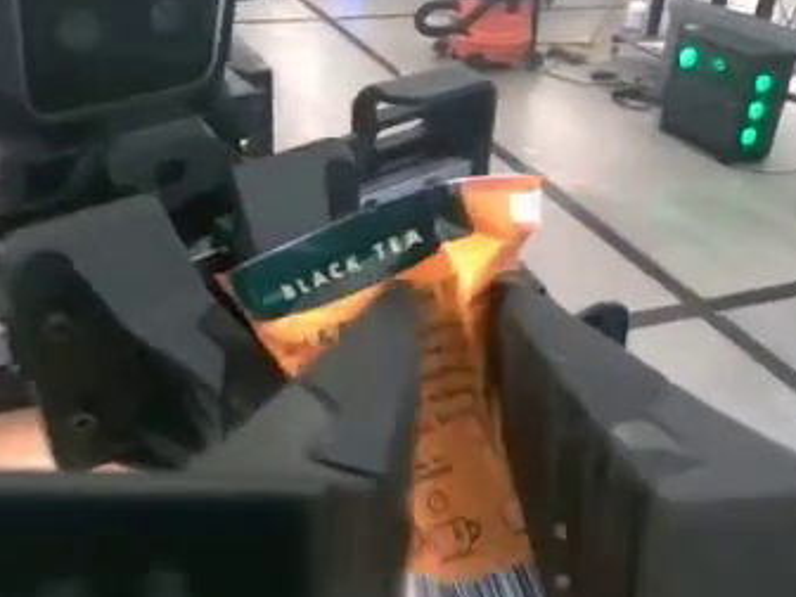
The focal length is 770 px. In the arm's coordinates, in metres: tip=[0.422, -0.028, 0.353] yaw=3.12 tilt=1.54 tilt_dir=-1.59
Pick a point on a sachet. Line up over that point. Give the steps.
Sachet: at (437, 373)
Where the gripper would land: (450, 333)
Error right in the image ≈ -0.002 m
Error up in the image ≈ -0.006 m
Image right, in the arm's axes = (cos(yaw), sin(yaw)) = (cos(3.12), sin(3.12)) = (-1.000, 0.022)
Image up, in the arm's axes = (-sin(yaw), cos(yaw)) = (-0.022, -1.000)
Move = error right · image right + error up · image up = -0.002 · (-1.000, 0.022) + (-0.006) · (-0.022, -1.000) = (0.002, 0.006) m
Target = tip + move = (0.422, -0.028) + (0.002, 0.006) = (0.424, -0.022) m
Length of the move = √(0.002² + 0.006²) = 0.006 m
Already lined up (within 0.02 m)? 0.006 < 0.02, so yes
